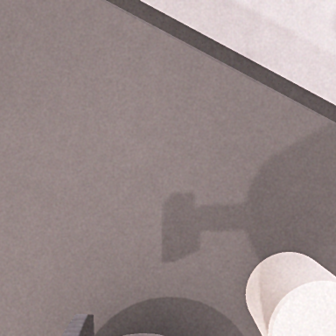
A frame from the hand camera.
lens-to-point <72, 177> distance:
17.8 centimeters.
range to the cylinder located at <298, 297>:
14.3 centimeters.
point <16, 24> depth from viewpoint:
17.1 centimeters.
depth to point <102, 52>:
17.3 centimeters.
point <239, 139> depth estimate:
17.9 centimeters.
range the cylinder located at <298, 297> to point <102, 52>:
16.0 centimeters.
